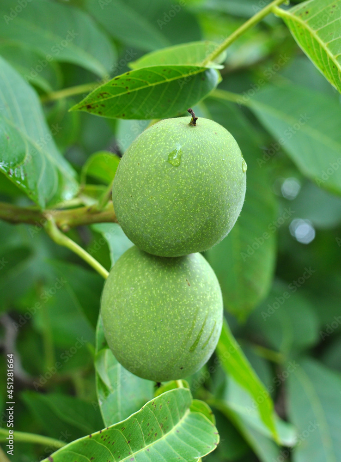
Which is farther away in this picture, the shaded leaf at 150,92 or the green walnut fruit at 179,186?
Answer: shaded leaf
